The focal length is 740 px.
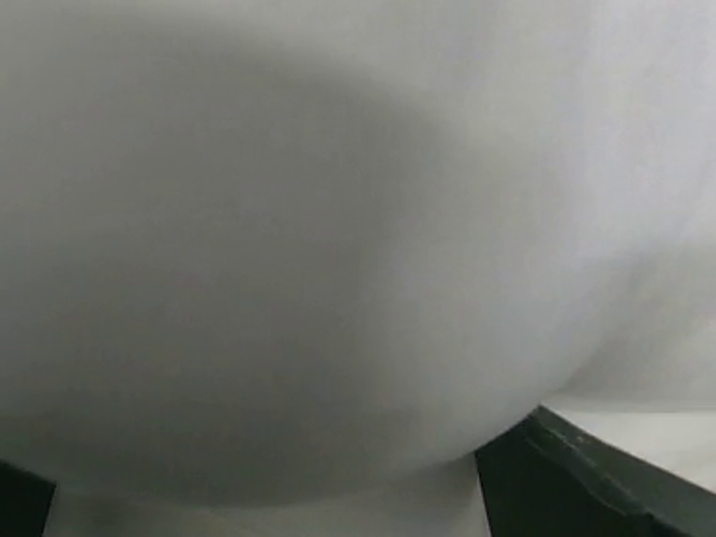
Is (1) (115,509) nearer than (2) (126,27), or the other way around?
(2) (126,27)

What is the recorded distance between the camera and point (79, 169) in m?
0.103

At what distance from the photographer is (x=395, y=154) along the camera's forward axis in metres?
0.117

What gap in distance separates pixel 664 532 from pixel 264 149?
72mm

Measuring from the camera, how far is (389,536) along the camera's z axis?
5.65 inches

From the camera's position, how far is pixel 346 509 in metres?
0.136

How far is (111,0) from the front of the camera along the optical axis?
10.0cm

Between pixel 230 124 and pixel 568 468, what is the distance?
0.067m

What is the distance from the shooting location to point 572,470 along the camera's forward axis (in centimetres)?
9.8

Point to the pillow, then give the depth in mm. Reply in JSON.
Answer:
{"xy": [264, 132], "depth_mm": 109}

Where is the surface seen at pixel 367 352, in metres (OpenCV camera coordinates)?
(0.001, 0.014, 0.121)

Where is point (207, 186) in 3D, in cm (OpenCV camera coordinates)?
(-2.2, -1.2, 10.8)

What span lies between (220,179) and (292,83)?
1.8 cm

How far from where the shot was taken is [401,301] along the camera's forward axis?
0.121 metres

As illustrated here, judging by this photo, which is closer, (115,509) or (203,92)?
(203,92)

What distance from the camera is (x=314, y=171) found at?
0.371ft

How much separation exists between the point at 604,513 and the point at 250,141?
0.069 m
